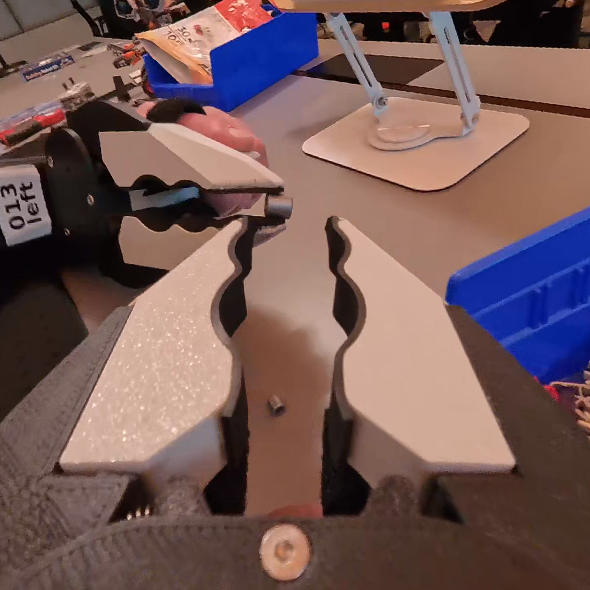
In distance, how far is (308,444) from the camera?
0.253 m

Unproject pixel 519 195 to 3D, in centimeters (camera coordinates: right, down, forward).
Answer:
(19.5, -8.9, 36.0)

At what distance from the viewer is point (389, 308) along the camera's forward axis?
0.307 feet

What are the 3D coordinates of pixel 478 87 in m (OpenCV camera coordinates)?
(0.241, -0.275, 0.531)

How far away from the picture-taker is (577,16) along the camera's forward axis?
1.725m

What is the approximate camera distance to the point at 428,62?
643 mm

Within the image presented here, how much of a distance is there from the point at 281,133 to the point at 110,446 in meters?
0.583

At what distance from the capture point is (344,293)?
0.105 metres

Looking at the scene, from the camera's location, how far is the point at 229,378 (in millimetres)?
78

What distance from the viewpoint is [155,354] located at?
8.2cm

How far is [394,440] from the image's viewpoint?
68 millimetres

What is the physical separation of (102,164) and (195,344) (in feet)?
0.514

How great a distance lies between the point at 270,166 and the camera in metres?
0.524

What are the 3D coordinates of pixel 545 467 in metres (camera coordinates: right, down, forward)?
(0.037, 0.025, 0.065)

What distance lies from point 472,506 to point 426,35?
3.297 metres

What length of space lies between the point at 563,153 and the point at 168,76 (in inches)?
28.46

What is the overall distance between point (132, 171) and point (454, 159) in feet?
1.129
